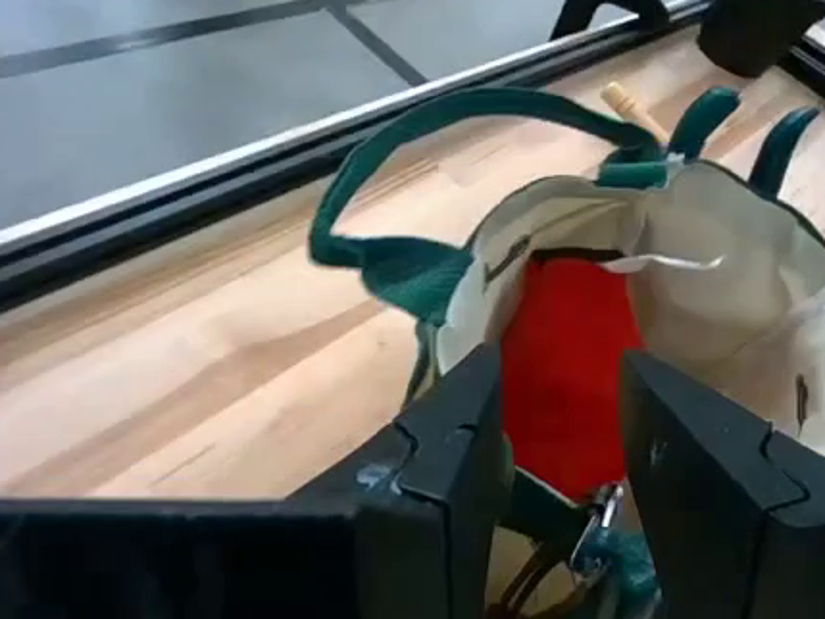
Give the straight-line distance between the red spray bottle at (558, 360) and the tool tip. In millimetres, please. 123 millimeters
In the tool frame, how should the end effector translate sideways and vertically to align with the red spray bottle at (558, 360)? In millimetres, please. right 10 millimeters, down 52 millimeters
